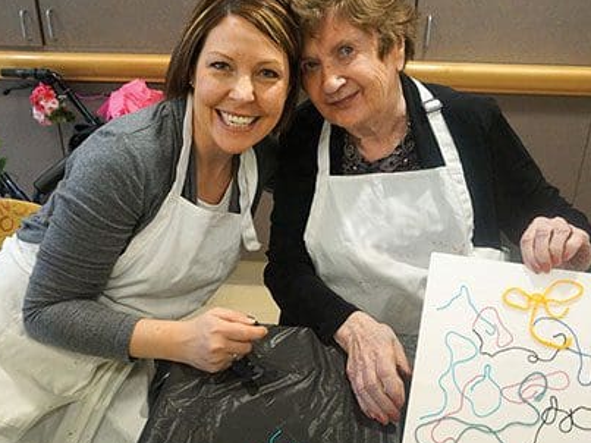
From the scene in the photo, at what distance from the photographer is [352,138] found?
48.9 inches

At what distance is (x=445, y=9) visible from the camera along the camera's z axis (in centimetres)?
198

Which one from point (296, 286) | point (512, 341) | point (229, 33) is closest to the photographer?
point (512, 341)

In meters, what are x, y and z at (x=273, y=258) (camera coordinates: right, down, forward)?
(-0.05, 0.08, 1.24)

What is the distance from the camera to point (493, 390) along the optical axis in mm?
736

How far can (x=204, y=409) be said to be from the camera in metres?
0.80

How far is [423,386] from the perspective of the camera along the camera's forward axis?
0.75 meters

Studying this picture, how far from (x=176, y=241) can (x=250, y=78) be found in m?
0.32

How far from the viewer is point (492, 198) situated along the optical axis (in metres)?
1.19

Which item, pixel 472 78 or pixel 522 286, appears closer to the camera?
pixel 522 286

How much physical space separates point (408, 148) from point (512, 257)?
355 mm

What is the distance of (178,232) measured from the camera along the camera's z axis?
103cm

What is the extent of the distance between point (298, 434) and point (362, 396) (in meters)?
0.11

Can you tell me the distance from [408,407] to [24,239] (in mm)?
769

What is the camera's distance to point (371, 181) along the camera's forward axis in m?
1.19

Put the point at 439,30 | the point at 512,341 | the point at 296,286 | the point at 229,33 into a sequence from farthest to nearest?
1. the point at 439,30
2. the point at 296,286
3. the point at 229,33
4. the point at 512,341

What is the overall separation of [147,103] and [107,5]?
49 cm

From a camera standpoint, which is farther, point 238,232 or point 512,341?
point 238,232

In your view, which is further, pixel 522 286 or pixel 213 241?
pixel 213 241

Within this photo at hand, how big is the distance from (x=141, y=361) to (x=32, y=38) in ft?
5.02

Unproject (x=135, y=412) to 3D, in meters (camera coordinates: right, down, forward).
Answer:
(-0.27, 0.33, 0.99)

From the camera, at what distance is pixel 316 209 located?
1.21 metres

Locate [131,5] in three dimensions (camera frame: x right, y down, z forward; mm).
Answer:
(-581, -767, 2037)
